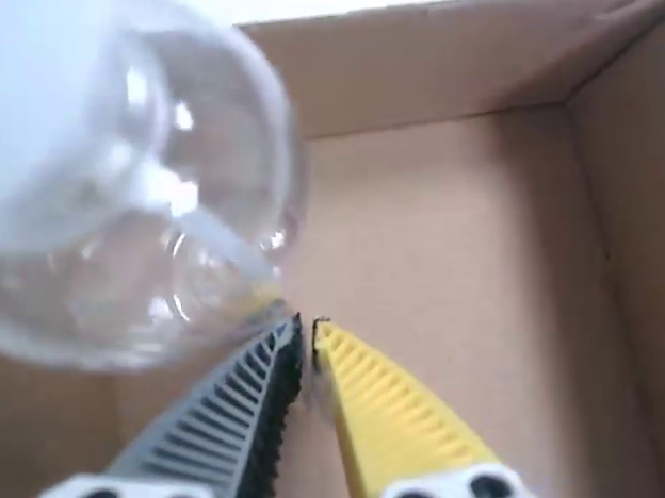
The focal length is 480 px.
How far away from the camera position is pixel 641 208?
0.140m

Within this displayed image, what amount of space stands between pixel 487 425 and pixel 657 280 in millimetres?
64

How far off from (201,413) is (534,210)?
117 millimetres

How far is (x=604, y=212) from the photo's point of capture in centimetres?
15.4

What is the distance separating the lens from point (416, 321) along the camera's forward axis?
0.146 meters

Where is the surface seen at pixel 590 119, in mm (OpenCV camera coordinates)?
(83, -41, 154)

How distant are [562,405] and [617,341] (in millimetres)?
28

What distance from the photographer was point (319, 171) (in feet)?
0.499

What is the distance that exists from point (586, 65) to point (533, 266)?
62 mm

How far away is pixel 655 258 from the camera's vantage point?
0.451ft

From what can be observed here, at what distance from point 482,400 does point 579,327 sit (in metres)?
0.039

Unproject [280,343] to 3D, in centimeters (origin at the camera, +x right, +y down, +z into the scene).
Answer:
(-1.3, 2.4, 12.4)

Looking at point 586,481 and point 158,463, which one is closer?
point 158,463

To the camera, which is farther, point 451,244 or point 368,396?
point 451,244

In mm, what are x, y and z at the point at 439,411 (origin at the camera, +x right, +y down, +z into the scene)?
(23, 35, 104)

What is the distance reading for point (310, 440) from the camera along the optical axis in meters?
0.143

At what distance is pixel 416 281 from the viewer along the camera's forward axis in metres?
0.148

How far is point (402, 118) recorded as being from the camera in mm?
153

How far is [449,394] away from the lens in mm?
143

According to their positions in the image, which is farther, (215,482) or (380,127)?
(380,127)

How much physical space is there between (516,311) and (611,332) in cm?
3.1
